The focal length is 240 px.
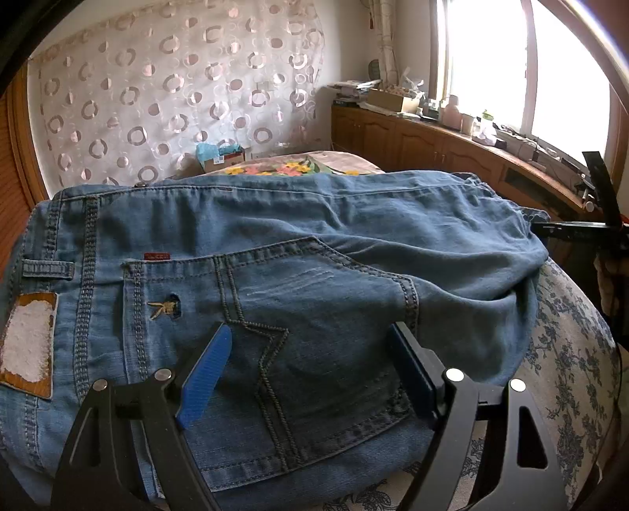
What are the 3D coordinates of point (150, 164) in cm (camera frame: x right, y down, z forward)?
(-115.9, -72.7, 139.3)

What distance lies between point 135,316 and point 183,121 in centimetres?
179.9

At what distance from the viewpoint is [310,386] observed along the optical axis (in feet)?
0.378

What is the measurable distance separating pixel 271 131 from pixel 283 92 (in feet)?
1.138

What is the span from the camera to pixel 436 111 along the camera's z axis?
1296 millimetres

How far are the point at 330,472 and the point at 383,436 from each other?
1.29 inches

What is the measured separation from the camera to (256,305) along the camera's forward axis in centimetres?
14.2

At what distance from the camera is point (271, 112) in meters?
1.609

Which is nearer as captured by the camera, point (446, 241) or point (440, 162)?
point (446, 241)

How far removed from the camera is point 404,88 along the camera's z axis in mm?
1355

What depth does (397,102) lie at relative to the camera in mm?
1314

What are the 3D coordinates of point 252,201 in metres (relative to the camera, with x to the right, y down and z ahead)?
(-0.051, -0.057, 0.211)

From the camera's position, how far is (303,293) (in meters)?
0.146

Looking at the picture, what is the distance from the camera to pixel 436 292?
13.1cm

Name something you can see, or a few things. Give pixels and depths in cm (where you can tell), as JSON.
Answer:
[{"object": "small box", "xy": [228, 158], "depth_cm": 151.9}, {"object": "blue floral cover", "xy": [570, 354]}, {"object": "circle-patterned curtain", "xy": [177, 90], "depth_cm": 118.2}]

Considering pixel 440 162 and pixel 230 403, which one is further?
pixel 440 162

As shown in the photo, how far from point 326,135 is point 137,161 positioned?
156.4 cm

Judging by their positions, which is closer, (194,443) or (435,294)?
(194,443)
